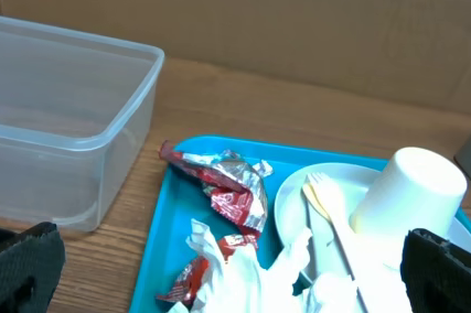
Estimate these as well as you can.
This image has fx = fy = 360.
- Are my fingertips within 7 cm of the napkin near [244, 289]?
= No
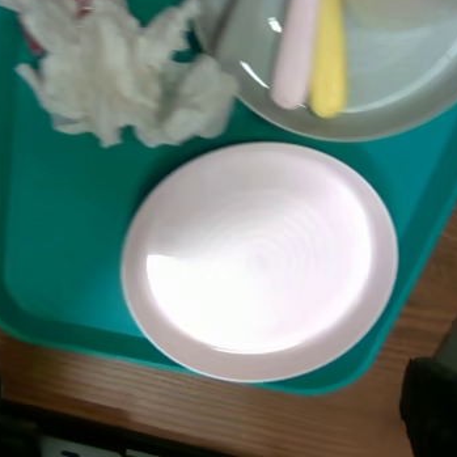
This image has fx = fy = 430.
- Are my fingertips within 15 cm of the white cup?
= No
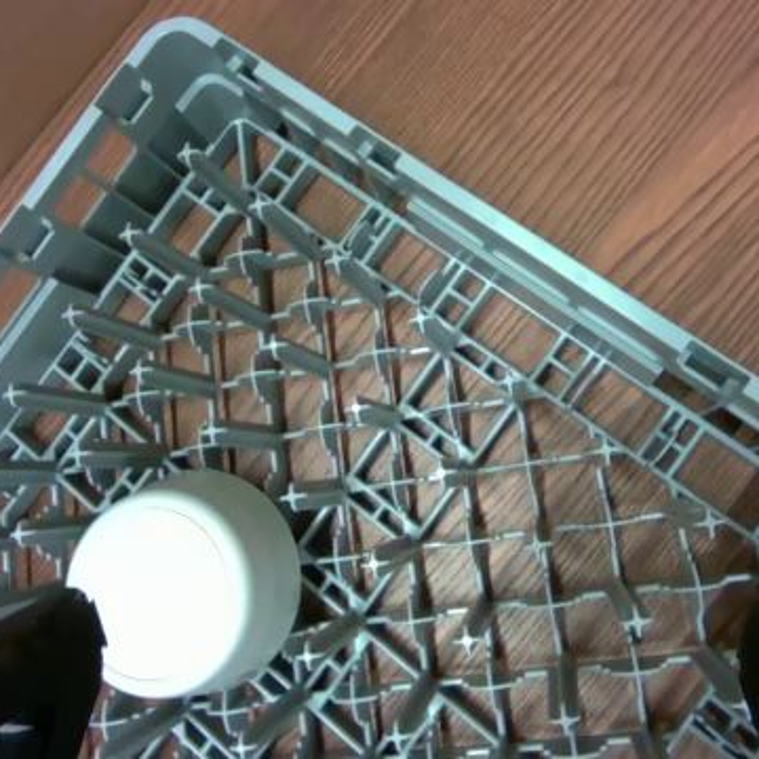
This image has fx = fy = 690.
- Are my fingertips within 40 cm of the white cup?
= Yes
